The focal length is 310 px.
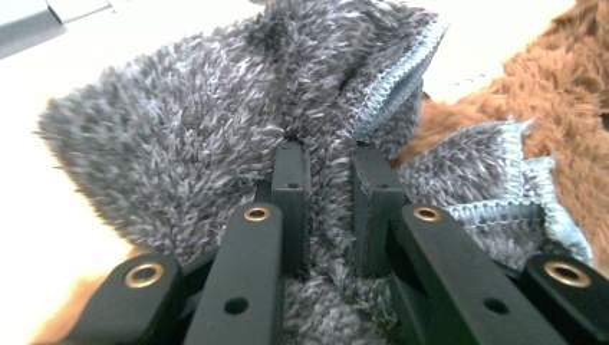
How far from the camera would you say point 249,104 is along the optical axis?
10.8 cm

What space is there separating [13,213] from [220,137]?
8.88 inches

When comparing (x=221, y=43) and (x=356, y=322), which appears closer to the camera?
(x=356, y=322)

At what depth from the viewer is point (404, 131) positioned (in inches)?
4.64

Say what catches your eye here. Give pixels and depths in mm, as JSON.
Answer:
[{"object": "grey fleece garment", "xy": [237, 122], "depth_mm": 107}]

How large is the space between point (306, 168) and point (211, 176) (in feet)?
0.110

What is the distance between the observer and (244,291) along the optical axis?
54 mm

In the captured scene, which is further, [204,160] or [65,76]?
[65,76]

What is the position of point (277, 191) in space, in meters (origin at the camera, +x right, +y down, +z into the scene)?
(-0.007, 0.005, 0.081)

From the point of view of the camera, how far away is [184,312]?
0.062 m

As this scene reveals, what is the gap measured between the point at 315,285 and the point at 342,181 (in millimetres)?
32

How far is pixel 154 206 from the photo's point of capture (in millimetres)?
106

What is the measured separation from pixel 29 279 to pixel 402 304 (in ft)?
0.809

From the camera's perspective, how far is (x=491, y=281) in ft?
0.179

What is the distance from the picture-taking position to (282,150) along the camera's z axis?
0.335 ft

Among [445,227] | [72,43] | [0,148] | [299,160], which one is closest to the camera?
[445,227]

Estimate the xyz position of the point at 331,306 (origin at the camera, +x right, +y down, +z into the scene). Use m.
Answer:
(0.007, 0.037, 0.086)

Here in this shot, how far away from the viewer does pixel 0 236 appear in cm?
21.9
